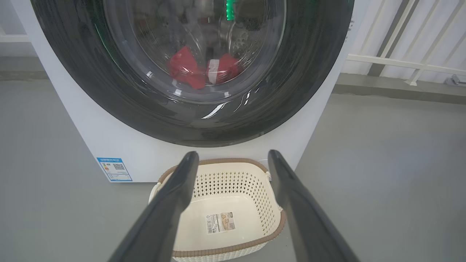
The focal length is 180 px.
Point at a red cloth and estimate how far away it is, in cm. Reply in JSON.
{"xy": [185, 72], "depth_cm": 41.6}
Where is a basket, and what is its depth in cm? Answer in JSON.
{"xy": [233, 206], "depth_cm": 54.2}
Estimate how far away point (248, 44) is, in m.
0.383
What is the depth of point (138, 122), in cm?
36.1
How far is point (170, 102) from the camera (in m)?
0.362
